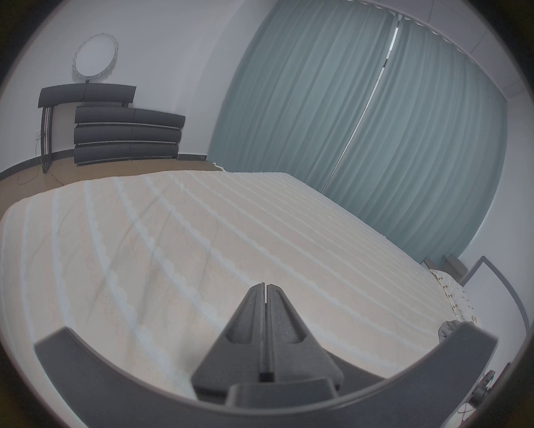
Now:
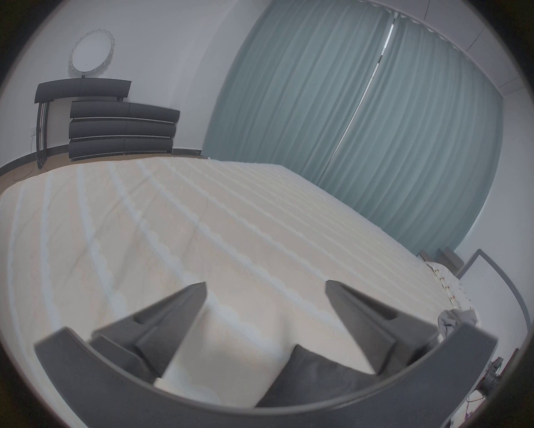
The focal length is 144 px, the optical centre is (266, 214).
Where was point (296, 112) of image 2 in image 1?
[302, 118]
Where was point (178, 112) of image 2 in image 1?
[183, 117]
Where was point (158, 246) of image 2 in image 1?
[174, 277]
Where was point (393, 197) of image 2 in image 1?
[399, 204]
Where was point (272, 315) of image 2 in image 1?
hidden
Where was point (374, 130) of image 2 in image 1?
[380, 137]
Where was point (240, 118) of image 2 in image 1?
[246, 124]
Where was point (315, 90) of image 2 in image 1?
[320, 96]
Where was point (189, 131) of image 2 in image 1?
[194, 137]
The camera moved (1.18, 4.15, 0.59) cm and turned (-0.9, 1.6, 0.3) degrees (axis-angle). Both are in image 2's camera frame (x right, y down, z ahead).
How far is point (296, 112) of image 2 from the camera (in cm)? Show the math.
Same point in image 1: (302, 118)
Lens distortion: too large to triangulate
Estimated depth ~ 124.7 cm
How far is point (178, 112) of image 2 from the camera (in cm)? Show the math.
Same point in image 1: (183, 117)
Lens distortion: too large to triangulate
Estimated depth ~ 129.8 cm
